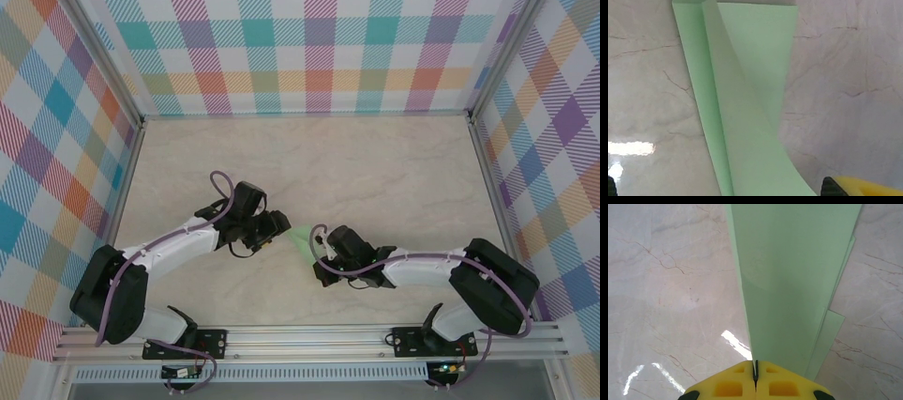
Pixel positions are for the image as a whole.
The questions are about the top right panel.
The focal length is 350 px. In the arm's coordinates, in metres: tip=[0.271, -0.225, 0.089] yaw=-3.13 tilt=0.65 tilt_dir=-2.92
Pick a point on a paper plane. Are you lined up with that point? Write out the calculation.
Paper plane: at (746, 106)
Going straight down, the gripper lands at: (615, 103)
Gap right in the image: about 0.059 m
Gap up in the image: about -0.013 m
Image right, in the arm's axes = (cos(yaw), sin(yaw)) = (cos(-3.13), sin(-3.13)) = (-1.000, -0.012)
Image up, in the arm's axes = (-sin(yaw), cos(yaw)) = (0.012, -1.000)
Move = gap right * image right + gap up * image up = 0.059 * (-1.000, -0.012) + (-0.013) * (0.012, -1.000) = (-0.059, 0.012) m
Target = tip + move = (0.271, -0.225) + (-0.059, 0.012) = (0.212, -0.213) m
Distance to move = sqrt((-0.059)^2 + 0.012^2) = 0.060 m
Lined up (within 0.02 m)? 0.060 >= 0.02, so no
